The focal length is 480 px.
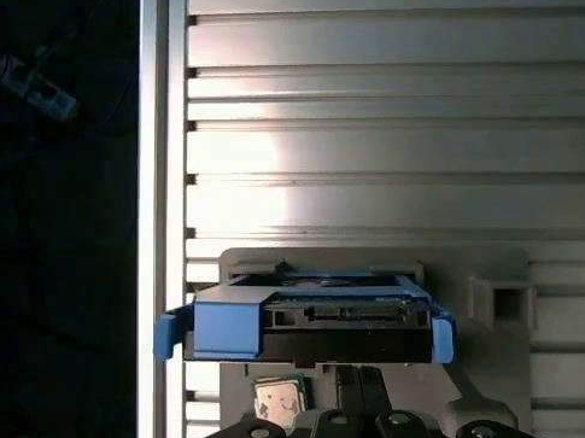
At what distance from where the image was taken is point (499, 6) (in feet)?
1.079

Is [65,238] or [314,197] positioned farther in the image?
[65,238]

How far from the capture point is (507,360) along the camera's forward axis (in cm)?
32.5

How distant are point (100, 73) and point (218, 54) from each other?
1.007 m

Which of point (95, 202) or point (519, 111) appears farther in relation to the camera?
point (95, 202)

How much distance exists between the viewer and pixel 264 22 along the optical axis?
1.155 feet

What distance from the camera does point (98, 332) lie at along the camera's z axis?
122.8 cm

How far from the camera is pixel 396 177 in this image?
13.38 inches

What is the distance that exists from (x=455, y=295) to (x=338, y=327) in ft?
0.553

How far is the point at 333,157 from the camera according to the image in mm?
346

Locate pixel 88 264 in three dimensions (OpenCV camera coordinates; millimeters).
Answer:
(-507, 114, 1228)

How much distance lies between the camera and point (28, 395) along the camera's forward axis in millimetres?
1259

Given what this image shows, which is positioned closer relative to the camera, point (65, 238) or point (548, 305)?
point (548, 305)

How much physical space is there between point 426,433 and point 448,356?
0.253ft

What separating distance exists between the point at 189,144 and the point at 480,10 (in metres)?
0.234

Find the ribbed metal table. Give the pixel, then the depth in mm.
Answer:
(423, 91), 337 mm

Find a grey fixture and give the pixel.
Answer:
(490, 273)

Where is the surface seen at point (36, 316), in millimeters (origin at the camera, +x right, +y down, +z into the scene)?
(-641, 245, 1246)

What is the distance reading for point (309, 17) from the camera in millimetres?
348
